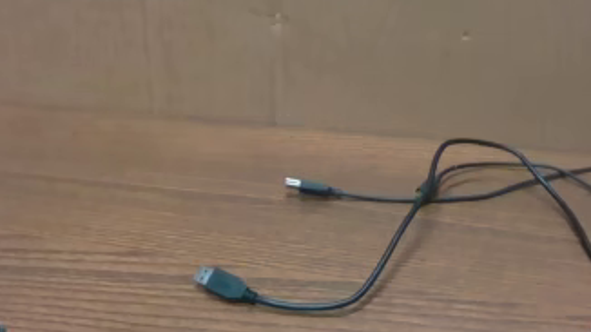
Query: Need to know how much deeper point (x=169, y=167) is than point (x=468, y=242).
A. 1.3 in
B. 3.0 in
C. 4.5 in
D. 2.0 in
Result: C
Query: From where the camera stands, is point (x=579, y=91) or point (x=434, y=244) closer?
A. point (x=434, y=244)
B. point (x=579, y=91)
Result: A
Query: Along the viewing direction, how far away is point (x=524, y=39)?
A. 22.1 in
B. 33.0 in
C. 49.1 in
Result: A
